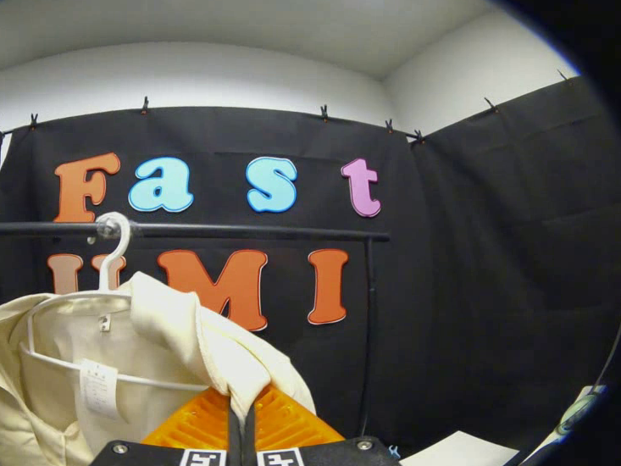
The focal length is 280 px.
By my estimate, pixel <414, 414> is 1041 mm from the camera.
Looking through the camera, pixel <404, 144> is about 1417 mm away.
The distance between the lens and pixel <216, 93> is 1147 mm.
